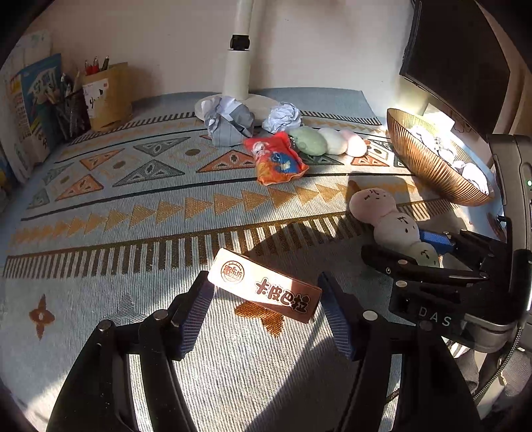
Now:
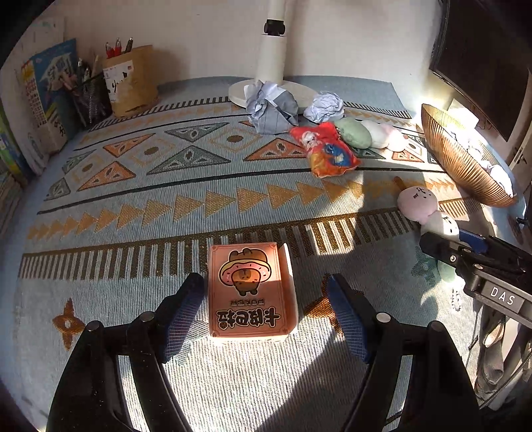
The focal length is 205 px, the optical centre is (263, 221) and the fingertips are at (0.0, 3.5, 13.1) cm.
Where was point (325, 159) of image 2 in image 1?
[271, 167]
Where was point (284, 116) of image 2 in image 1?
[237, 128]
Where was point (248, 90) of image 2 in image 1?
[205, 106]
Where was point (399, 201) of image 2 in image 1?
[351, 204]
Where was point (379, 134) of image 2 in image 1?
[336, 140]
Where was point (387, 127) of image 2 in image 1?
[346, 133]
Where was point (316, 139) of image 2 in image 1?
[265, 149]
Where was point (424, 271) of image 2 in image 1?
[376, 275]
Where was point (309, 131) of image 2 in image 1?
[260, 141]
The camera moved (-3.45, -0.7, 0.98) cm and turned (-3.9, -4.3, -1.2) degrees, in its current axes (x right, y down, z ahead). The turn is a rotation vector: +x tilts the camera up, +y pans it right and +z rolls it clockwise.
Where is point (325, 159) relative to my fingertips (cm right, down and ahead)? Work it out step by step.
In image 1: (271, 167)
Lens distortion: too large to triangulate
Depth by eye ≈ 17.5 cm
Right of the camera ≈ 5.7 cm
Down from the camera ≈ -5.7 cm
Offset = (right, down, depth) - fingertips = (5.7, -5.7, 17.5) - (0.0, 3.5, 13.1) = (5.7, -9.2, 4.4) cm
Is that point where the fingertips would close? no
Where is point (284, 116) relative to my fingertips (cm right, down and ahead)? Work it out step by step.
In image 1: (237, 128)
Lens distortion: too large to triangulate
Depth by eye ≈ 20.9 cm
Right of the camera ≈ 2.3 cm
Down from the camera ≈ -12.0 cm
Offset = (right, down, depth) - fingertips = (2.3, -12.0, 20.9) - (0.0, 3.5, 13.1) = (2.3, -15.5, 7.8) cm
Is that point where the fingertips would close? no
